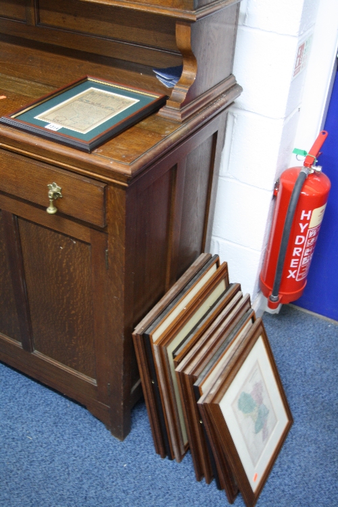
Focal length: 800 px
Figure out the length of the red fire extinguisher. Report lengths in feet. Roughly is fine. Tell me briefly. I'd say 2 ft.
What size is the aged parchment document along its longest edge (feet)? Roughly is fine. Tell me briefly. Approximately 1 ft.
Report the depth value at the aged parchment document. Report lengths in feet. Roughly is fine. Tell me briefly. It's about 7 ft away.
